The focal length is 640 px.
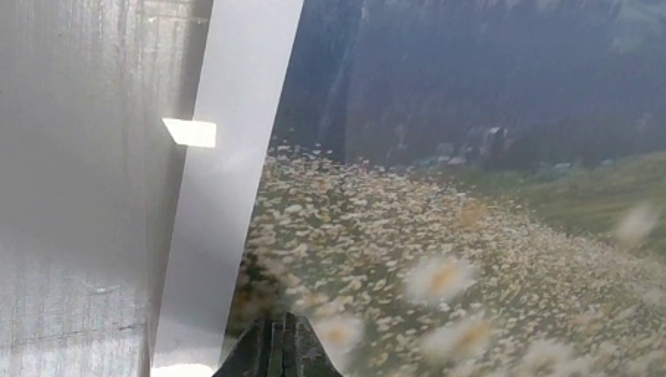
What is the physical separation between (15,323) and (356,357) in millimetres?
93

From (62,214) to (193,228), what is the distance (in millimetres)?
27

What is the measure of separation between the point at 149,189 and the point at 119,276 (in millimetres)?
22

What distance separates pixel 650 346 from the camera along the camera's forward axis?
0.27 m

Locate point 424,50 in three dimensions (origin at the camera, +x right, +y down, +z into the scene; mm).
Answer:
(19, -29, 140)

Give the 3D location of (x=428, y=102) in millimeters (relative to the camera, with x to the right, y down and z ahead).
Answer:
(21, -19, 147)

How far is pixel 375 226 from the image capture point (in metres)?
0.16

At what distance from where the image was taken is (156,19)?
11.0 centimetres

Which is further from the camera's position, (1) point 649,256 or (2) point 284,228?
(1) point 649,256

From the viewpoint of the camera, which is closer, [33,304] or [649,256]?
[33,304]

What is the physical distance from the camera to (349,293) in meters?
0.17

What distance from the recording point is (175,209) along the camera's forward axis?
13.1 centimetres

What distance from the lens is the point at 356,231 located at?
0.515 ft

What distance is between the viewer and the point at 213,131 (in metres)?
0.13

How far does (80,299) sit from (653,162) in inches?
6.70

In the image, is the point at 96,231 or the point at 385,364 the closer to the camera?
the point at 96,231

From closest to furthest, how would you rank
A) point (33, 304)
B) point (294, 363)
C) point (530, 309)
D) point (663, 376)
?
point (294, 363), point (33, 304), point (530, 309), point (663, 376)

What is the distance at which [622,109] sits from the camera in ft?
0.60

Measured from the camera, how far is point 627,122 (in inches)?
7.33

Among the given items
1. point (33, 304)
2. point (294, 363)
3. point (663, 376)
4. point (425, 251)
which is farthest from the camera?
point (663, 376)

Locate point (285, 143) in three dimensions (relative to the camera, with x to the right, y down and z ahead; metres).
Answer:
(-0.010, -0.009, 0.135)

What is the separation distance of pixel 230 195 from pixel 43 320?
4.8 centimetres

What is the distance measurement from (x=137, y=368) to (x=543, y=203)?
0.12 meters
